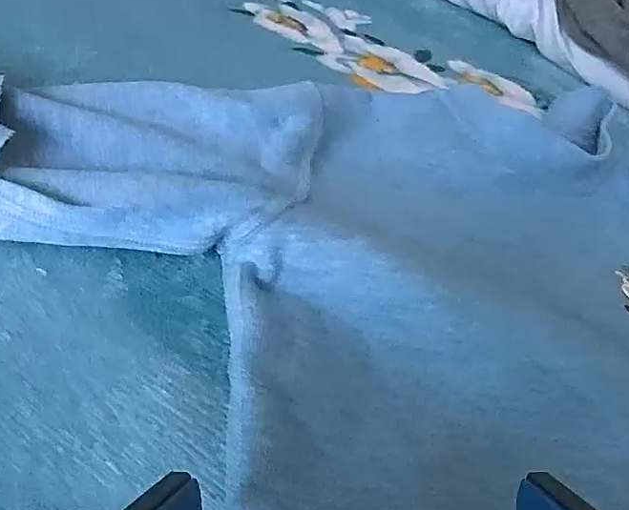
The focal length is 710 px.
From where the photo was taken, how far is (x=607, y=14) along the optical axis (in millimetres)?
466

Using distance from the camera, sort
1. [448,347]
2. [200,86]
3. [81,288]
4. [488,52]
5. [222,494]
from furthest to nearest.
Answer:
1. [488,52]
2. [200,86]
3. [448,347]
4. [81,288]
5. [222,494]

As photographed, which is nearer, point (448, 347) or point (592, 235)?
point (448, 347)

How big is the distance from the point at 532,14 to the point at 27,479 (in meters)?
0.492

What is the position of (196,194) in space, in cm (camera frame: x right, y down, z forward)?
(-4.2, -2.1, 24.8)

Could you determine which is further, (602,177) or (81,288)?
(602,177)

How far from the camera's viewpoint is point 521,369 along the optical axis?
25.4cm

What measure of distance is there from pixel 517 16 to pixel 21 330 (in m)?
0.457

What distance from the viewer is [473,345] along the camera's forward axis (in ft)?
0.839

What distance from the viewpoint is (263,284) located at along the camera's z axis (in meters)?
0.238

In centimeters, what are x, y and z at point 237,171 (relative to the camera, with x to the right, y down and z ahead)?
(-3.1, -3.3, 28.2)

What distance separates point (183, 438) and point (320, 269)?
0.272 ft

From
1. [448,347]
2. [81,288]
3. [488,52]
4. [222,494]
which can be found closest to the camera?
[222,494]

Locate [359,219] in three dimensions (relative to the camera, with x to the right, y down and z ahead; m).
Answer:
(0.018, -0.014, 0.286)

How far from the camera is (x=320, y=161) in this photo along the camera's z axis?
1.012ft

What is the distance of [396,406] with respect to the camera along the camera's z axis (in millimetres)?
220

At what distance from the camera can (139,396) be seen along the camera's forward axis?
201mm

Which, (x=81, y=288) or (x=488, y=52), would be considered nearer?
(x=81, y=288)

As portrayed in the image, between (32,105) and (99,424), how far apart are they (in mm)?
140

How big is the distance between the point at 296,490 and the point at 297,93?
0.658 ft

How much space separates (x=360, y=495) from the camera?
0.189 metres

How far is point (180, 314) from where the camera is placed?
0.228 meters

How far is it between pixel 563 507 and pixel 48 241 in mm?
184
